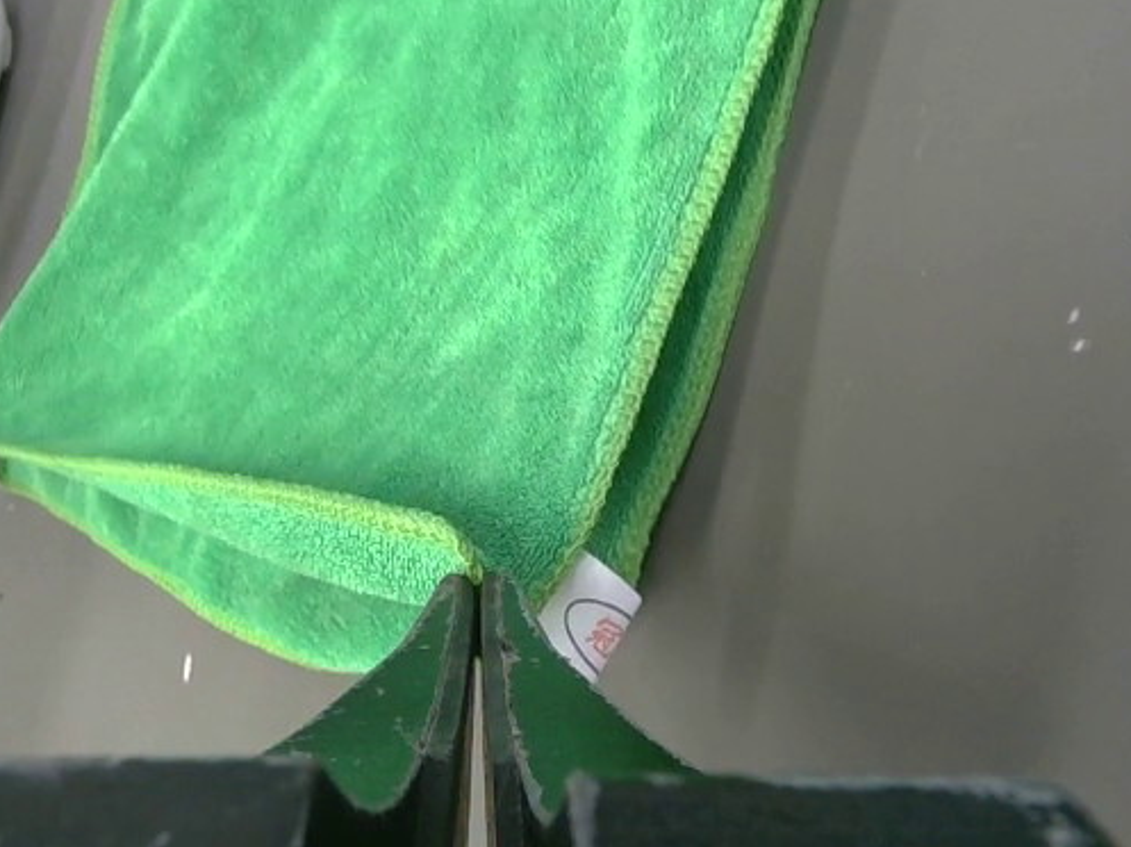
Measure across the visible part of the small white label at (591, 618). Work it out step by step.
Actual size ≈ 1.5 cm
Opposite edges: (556, 593), (619, 638)
Size in pixels = √((619 − 556)² + (638 − 593)²) = 77 px
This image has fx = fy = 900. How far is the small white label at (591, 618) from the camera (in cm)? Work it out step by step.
Distance from the camera = focal length × actual size ÷ size in pixels = 900 × 1.5 ÷ 77 = 17.5 cm
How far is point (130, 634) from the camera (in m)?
0.293
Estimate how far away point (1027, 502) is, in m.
0.146
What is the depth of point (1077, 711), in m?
0.137
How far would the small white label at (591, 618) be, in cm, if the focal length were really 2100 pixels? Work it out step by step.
Distance from the camera = focal length × actual size ÷ size in pixels = 2100 × 1.5 ÷ 77 = 40.9 cm
